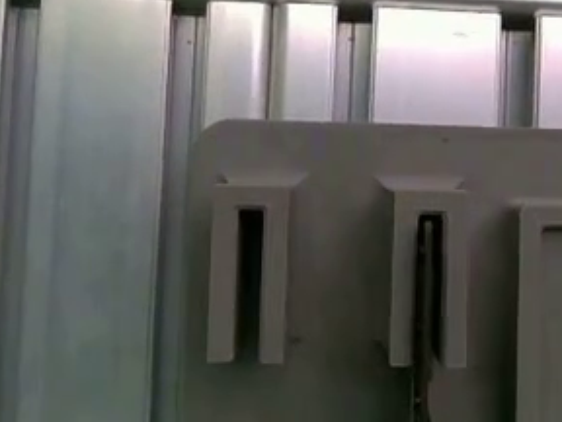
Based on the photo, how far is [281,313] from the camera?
15.6 cm

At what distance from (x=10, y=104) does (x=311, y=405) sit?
99 millimetres

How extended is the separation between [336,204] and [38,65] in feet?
0.253

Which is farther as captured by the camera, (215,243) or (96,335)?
(96,335)

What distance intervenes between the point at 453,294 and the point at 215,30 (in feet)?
0.270

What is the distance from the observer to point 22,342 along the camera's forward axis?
0.188 meters

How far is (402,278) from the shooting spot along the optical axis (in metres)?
0.154

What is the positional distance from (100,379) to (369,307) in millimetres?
64

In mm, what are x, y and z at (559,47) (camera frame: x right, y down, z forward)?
(67, -39, 178)

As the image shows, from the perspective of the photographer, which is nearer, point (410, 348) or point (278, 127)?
point (410, 348)

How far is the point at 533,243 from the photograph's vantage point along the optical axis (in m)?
0.164

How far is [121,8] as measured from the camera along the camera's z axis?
18.3 cm

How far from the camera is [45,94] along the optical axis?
0.184 metres

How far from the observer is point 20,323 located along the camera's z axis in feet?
0.617

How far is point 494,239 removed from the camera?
0.173 m

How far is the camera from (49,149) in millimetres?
185

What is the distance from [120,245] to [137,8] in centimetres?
5.5

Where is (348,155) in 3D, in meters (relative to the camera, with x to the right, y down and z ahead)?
(0.015, -0.013, 0.175)

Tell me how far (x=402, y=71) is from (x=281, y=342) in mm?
69

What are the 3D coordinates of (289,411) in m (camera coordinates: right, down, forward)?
(0.002, 0.045, 0.180)
